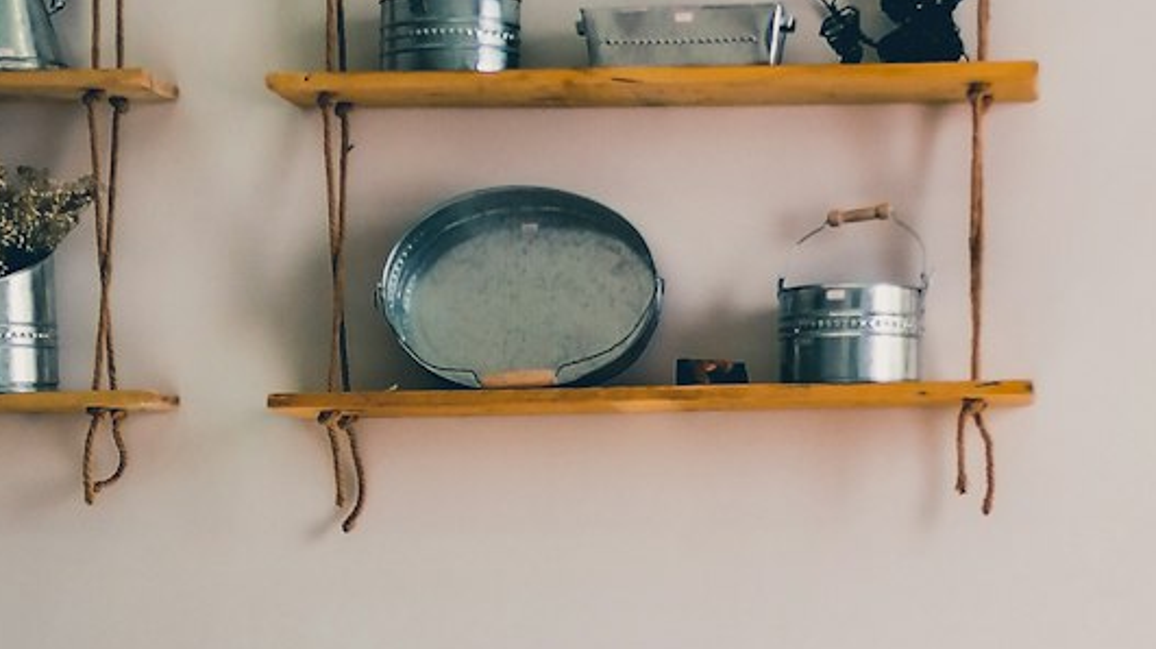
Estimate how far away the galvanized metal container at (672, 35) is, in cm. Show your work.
Endpoints: (578, 36), (793, 30)
Physical size ≈ 27.6 cm
Size in pixels = √((793 − 578)² + (36 − 30)²) = 215 px
Focal length ≈ 2840 px
Depth = focal length × physical size ÷ size in pixels = 2840 × 27.6 ÷ 215 = 364.6 cm
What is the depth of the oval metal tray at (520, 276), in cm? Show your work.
Endpoints: (378, 287), (663, 287)
Physical size ≈ 38.3 cm
Size in pixels = 663 − 378 = 285 px
Depth = focal length × physical size ÷ size in pixels = 2840 × 38.3 ÷ 285 = 381.7 cm
